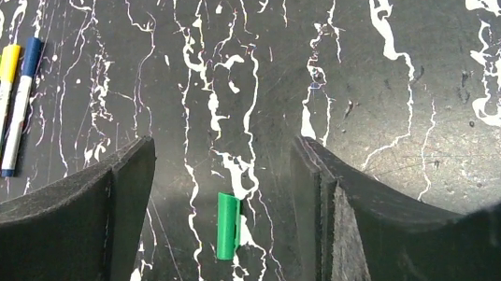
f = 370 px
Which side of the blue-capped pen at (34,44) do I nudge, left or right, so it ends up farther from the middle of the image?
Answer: right
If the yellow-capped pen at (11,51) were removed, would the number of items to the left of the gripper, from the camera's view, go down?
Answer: yes
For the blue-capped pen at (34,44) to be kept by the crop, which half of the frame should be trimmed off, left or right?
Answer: right
